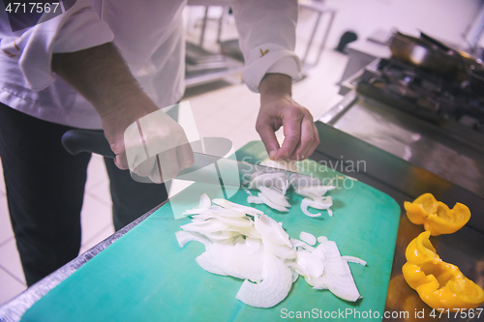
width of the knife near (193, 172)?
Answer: I'd put it at 4 cm.
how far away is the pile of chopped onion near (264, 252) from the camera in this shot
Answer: Its depth is about 35 cm.
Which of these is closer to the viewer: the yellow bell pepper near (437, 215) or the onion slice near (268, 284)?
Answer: That's the onion slice.
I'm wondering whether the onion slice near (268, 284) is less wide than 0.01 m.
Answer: no
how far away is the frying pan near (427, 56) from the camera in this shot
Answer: The camera is 75 cm from the frying pan near (427, 56).
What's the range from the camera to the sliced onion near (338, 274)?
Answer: Looks like 35 cm.
